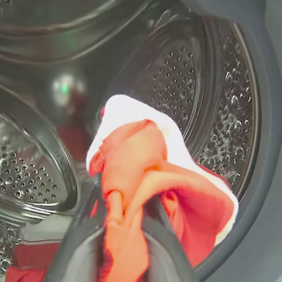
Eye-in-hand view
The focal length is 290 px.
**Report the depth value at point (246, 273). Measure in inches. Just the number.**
7.3

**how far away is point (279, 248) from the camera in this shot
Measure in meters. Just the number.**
0.169

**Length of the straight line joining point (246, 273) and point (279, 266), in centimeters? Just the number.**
2.4

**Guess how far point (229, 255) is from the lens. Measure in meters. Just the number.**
0.202

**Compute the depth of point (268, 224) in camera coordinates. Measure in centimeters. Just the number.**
17.6

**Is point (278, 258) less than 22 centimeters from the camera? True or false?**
True

